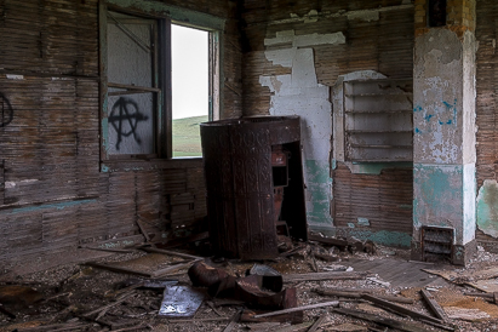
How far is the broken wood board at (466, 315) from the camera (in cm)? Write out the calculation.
Edges: (444, 312), (490, 316)
Actual span ≈ 35.9 cm
Span in pixels = √((490 - 444)² + (316 - 312)²) = 46 px
Focal length ≈ 550 px
Depth = focal length × actual span / span in pixels = 550 × 35.9 / 46 = 429.2 cm
